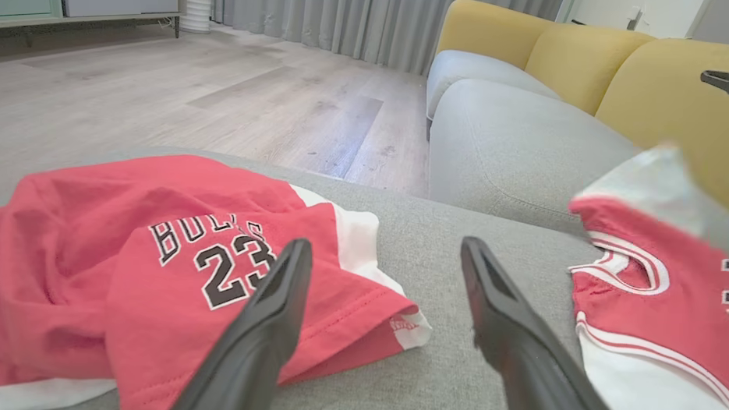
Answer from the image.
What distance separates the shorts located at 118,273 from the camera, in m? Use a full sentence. From where the picture was taken, the shorts located at 118,273 is about 0.163 m away.
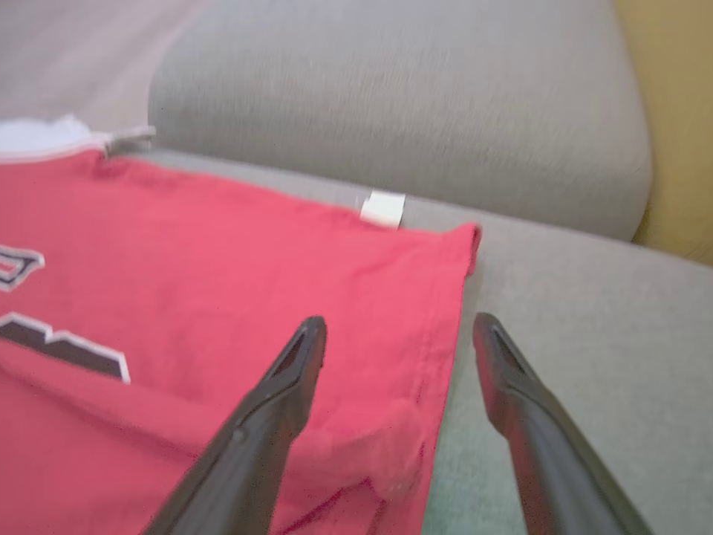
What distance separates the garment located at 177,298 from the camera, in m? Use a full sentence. From where the picture was taken, the garment located at 177,298 is about 0.218 m away.
